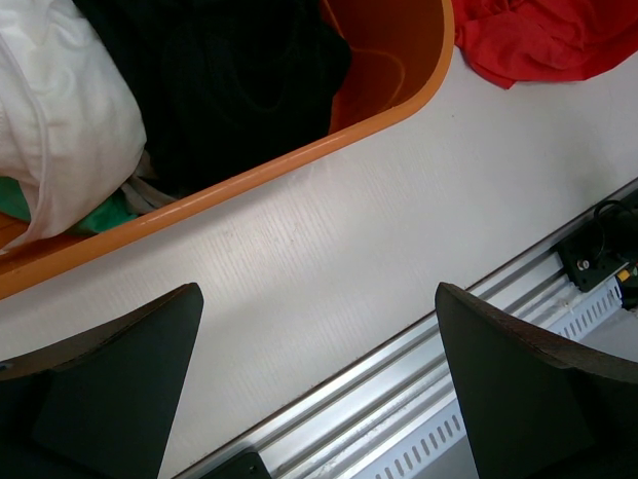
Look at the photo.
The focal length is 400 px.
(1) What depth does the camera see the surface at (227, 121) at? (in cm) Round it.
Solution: around 22 centimetres
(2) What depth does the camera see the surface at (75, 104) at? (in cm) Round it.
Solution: around 21 centimetres
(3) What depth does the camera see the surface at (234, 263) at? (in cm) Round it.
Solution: around 36 centimetres
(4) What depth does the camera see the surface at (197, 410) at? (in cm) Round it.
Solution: around 33 centimetres
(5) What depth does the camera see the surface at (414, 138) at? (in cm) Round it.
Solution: around 43 centimetres
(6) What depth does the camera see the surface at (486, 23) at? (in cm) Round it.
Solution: around 46 centimetres
